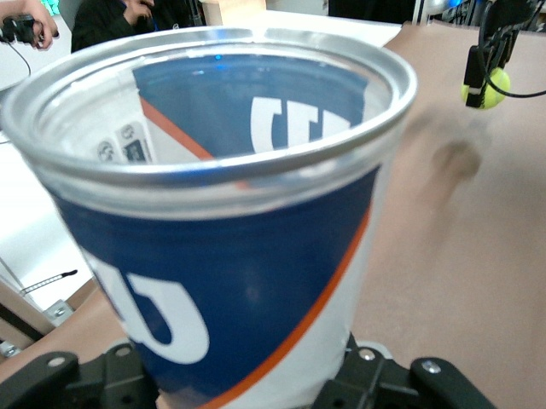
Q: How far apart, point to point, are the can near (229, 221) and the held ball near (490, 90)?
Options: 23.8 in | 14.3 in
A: 23.8 in
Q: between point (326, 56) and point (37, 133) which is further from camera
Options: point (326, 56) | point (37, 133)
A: point (326, 56)
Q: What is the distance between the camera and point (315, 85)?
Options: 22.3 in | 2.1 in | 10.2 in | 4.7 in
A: 4.7 in
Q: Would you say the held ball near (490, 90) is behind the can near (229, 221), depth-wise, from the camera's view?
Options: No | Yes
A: Yes
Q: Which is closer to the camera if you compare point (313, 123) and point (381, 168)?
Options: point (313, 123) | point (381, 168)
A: point (381, 168)
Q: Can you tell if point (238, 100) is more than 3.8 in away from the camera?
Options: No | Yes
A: Yes
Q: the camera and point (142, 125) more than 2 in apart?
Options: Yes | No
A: Yes
